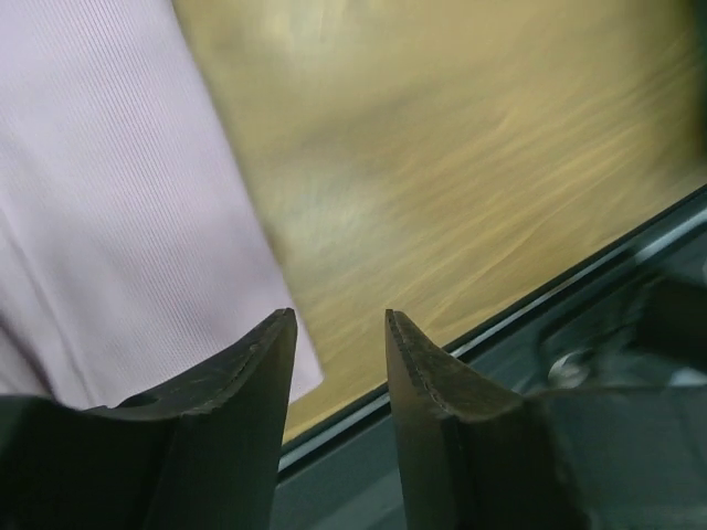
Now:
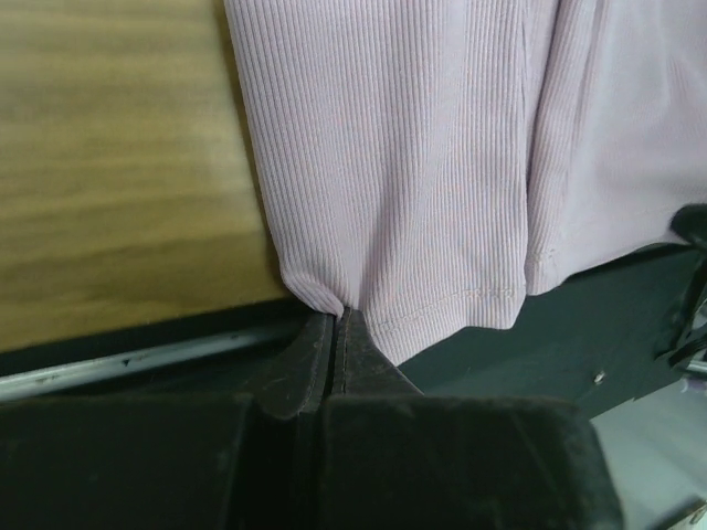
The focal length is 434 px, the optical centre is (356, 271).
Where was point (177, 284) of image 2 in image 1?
out of view
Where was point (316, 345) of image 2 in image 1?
on the gripper
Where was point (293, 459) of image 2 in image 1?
on the gripper
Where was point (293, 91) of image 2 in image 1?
out of view
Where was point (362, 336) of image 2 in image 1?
on the gripper
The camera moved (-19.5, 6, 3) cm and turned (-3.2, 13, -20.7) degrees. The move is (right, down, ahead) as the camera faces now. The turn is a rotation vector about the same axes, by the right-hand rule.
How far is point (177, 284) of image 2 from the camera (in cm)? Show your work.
In image 1: out of view, so can't triangulate
Depth by eye ≈ 12.0 cm
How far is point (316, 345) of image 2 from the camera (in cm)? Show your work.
In image 1: it moves with the camera, so can't triangulate
Depth by eye ≈ 10.7 cm
